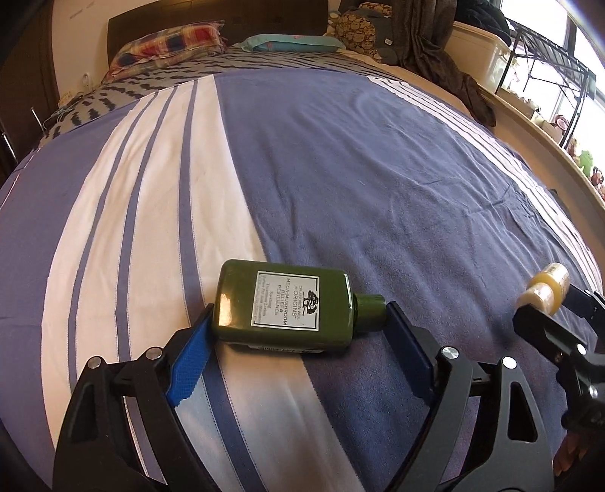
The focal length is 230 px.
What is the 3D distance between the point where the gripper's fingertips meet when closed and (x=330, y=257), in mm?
34

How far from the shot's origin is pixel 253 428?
8.2cm

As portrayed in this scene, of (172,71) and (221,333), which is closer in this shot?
(221,333)

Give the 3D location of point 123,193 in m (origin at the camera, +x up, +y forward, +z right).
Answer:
(0.049, 0.174, -0.176)

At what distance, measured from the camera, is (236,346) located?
107 millimetres

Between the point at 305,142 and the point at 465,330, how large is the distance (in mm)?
223

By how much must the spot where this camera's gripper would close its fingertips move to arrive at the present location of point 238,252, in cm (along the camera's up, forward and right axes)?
(3.0, 1.0, -4.0)

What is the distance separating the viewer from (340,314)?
0.10m

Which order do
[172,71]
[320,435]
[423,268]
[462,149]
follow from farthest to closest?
[172,71] → [462,149] → [423,268] → [320,435]

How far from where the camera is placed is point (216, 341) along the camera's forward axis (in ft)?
0.35

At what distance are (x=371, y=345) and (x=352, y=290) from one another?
0.111 feet

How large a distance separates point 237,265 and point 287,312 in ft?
0.11

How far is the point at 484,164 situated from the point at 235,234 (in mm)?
415

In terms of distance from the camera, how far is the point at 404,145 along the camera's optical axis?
26.9cm

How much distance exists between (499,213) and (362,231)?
0.21 meters

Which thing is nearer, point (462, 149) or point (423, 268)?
point (423, 268)

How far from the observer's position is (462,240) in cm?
16.0

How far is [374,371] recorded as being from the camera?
10.3cm

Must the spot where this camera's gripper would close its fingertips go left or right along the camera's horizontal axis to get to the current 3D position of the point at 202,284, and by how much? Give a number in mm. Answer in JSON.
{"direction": "left", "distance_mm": 59}

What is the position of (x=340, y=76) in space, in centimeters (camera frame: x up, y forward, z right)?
(45.6, 51.1, 10.2)

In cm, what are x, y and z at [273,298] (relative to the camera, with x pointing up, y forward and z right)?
(-2.4, 10.1, -1.3)

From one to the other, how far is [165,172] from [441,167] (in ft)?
1.03

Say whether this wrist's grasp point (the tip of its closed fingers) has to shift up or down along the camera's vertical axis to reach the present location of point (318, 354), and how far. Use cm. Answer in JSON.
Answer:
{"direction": "down", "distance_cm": 2.1}

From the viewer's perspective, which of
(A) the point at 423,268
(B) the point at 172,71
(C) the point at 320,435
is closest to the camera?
(C) the point at 320,435

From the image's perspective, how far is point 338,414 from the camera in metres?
0.09

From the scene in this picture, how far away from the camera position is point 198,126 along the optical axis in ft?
0.83

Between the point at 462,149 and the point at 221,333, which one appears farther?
the point at 462,149
